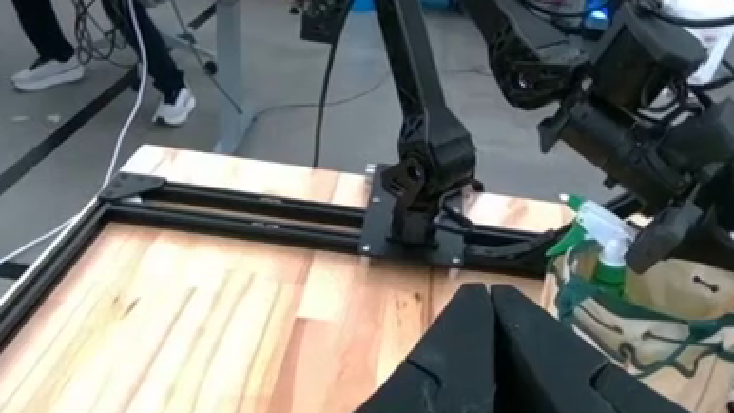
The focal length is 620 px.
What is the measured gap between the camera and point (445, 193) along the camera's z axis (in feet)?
2.314

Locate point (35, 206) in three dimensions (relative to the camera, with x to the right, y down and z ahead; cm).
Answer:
(-110.6, 0.1, 219.3)

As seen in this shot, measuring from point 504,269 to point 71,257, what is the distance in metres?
0.490

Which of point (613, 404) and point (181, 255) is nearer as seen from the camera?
point (613, 404)

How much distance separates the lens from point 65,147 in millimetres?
2504

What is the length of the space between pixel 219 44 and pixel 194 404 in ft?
6.585

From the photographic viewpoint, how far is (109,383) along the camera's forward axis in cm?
57.2

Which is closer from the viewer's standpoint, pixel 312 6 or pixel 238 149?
pixel 312 6

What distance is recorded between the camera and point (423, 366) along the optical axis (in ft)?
0.241

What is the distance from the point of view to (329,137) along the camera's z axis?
2733 mm

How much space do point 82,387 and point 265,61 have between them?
2.946 m

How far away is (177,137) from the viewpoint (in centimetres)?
261.0

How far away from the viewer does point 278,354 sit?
24.11 inches

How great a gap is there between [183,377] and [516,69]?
1.345 ft

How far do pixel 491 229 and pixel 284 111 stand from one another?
224.0cm

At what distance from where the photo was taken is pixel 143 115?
274.6cm

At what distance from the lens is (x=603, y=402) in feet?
0.204

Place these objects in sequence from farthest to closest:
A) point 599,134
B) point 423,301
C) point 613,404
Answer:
point 423,301 > point 599,134 > point 613,404

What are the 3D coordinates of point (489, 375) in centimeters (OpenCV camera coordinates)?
(1.5, 2.0, 7.2)

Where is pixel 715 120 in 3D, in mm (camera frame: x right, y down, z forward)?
(271, -67, 451)

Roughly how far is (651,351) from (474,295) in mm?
486

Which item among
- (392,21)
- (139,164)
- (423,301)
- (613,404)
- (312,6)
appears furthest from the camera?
(312,6)

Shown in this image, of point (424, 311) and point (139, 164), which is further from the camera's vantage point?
point (139, 164)
